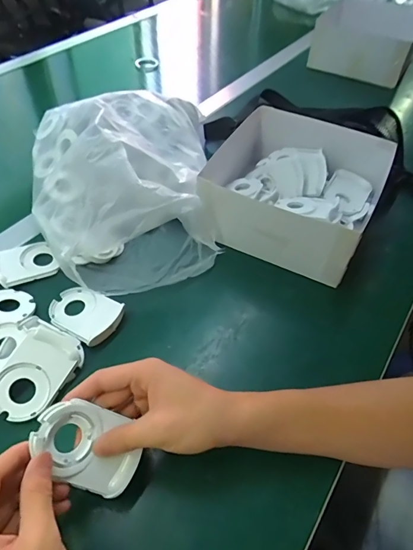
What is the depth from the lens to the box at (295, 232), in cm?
52.2
